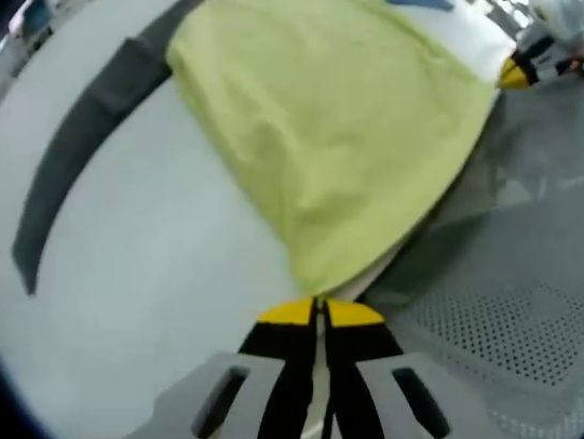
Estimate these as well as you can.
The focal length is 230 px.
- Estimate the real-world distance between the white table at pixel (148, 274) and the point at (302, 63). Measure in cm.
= 20.7
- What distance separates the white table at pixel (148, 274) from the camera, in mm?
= 134
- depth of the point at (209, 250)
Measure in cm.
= 14.0
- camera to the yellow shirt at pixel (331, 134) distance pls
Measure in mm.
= 153
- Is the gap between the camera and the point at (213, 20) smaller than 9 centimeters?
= no
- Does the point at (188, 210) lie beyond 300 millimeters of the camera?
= no
